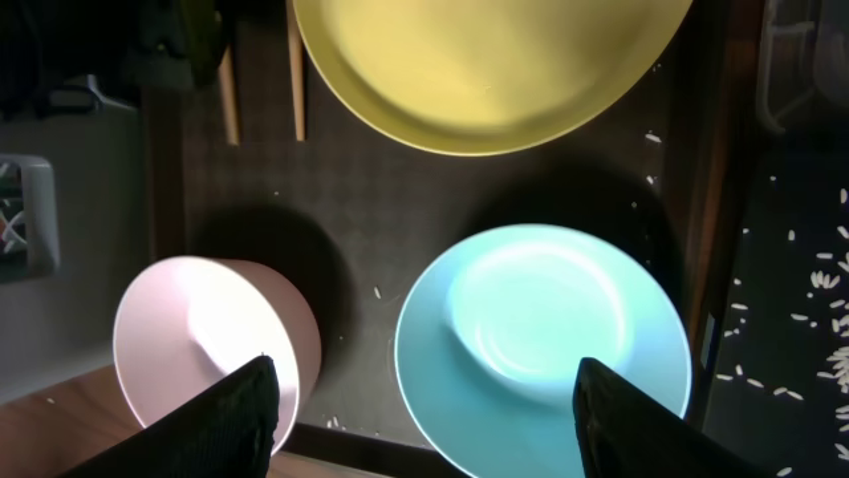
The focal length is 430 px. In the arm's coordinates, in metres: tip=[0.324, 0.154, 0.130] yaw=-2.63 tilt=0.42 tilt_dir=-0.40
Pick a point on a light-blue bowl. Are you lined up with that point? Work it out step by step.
Light-blue bowl: pixel (532, 299)
Spot straight below the gripper: (489, 279)
Error right in the picture ≈ 0.022 m
Error up in the picture ≈ -0.009 m
Picture right, in the arm's axes = (cos(yaw), sin(yaw)) = (cos(-2.63), sin(-2.63)) = (-0.872, -0.490)
Picture up, in the arm's axes = (-sin(yaw), cos(yaw)) = (0.490, -0.872)
Move = error right × picture right + error up × picture up = 0.022 × (-0.872, -0.490) + (-0.009) × (0.490, -0.872) = (-0.024, -0.003) m
New position = tip + move = (0.324, 0.154) + (-0.024, -0.003) = (0.300, 0.151) m
Distance to move = √((-0.024)² + (-0.003)²) = 0.024 m
Lined up (within 0.02 m)? 0.024 ≥ 0.02, so no
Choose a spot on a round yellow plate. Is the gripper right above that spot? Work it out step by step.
Round yellow plate: pixel (472, 77)
Spot straight below the gripper: (489, 279)
Error right in the picture ≈ -0.010 m
Error up in the picture ≈ 0.102 m
Picture right, in the arm's axes = (cos(yaw), sin(yaw)) = (cos(-2.63), sin(-2.63)) = (-0.872, -0.490)
Picture up, in the arm's axes = (-sin(yaw), cos(yaw)) = (0.490, -0.872)
Move = error right × picture right + error up × picture up = -0.010 × (-0.872, -0.490) + 0.102 × (0.490, -0.872) = (0.059, -0.084) m
New position = tip + move = (0.324, 0.154) + (0.059, -0.084) = (0.383, 0.070) m
Distance to move = √(0.059² + (-0.084)²) = 0.103 m
Lined up (within 0.02 m)? 0.103 ≥ 0.02, so no
